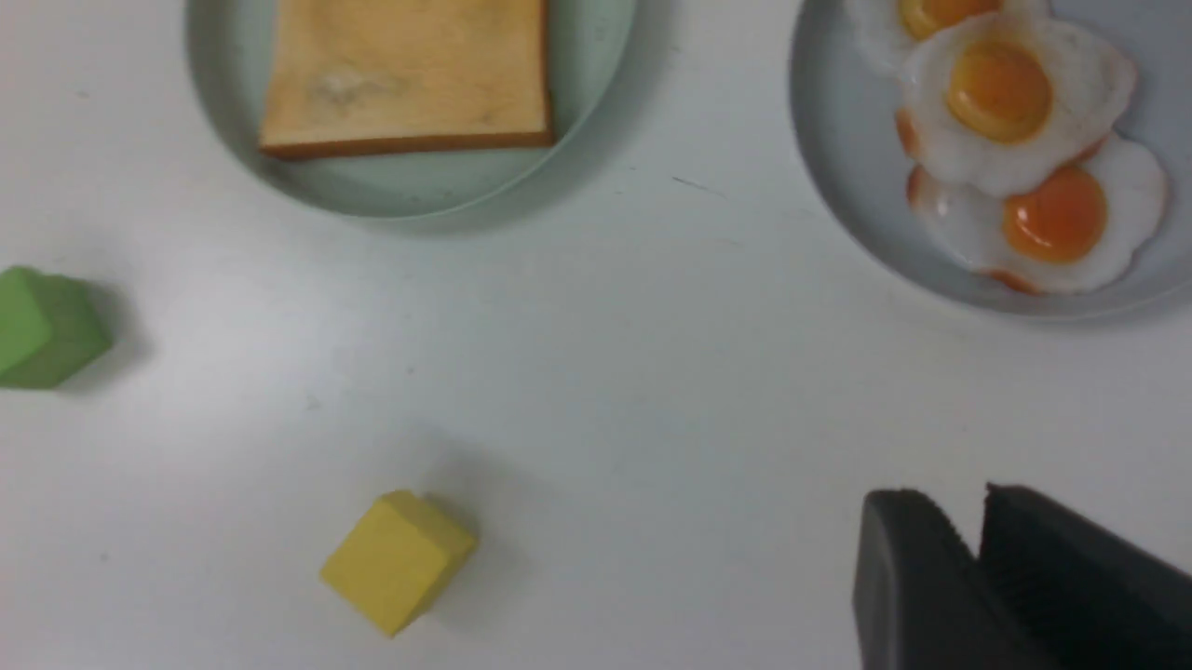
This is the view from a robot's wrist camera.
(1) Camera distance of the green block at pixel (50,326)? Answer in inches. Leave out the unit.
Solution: 12.8
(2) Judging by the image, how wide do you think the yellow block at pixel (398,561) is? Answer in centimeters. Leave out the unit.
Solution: 4.7
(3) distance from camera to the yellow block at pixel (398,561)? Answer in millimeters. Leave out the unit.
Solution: 300
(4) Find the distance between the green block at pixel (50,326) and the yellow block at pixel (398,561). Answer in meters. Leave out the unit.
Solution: 0.165
